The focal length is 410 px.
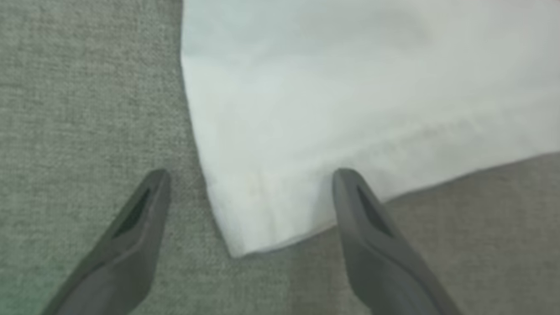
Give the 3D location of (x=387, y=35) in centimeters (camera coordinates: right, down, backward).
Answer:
(3.2, -3.6, -12.3)

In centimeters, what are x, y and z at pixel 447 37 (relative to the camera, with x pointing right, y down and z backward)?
(5.2, -3.8, -13.0)

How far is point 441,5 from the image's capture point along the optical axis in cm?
13.0

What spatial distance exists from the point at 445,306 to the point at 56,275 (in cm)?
9.2

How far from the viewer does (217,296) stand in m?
0.12

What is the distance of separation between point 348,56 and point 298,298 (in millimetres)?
75

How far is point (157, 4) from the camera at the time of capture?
0.11 meters

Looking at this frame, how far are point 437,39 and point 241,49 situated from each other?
0.203 feet

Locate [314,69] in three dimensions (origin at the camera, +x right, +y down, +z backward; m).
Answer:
(0.010, -0.026, -0.122)

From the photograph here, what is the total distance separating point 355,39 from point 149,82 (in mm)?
61

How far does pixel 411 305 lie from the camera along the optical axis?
71 millimetres

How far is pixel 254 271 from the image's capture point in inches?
4.85

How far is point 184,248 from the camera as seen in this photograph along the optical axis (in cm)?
11.7

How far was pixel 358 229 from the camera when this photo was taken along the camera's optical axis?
8.6cm

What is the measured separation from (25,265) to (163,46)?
0.227 feet

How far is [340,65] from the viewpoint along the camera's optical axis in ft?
0.40

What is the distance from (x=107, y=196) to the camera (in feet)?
0.36
